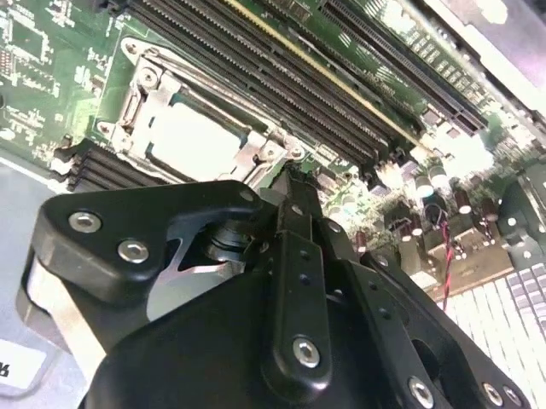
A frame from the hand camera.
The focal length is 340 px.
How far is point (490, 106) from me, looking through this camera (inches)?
5.8 inches
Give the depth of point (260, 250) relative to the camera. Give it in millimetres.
110 millimetres
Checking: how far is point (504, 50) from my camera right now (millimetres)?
70 millimetres
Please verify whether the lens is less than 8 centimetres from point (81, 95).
no
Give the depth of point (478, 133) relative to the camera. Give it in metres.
0.149 metres
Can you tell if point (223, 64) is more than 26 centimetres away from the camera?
no
